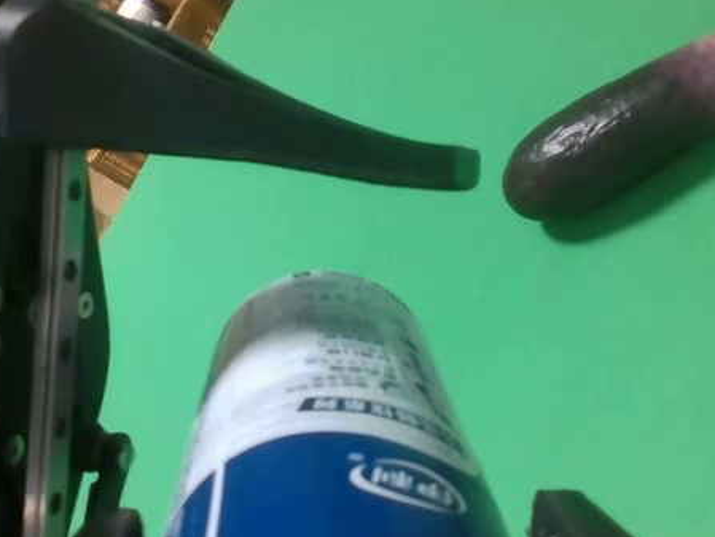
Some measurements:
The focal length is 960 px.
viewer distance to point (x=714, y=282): 0.398 m
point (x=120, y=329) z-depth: 0.703 m
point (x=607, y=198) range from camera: 0.444 m
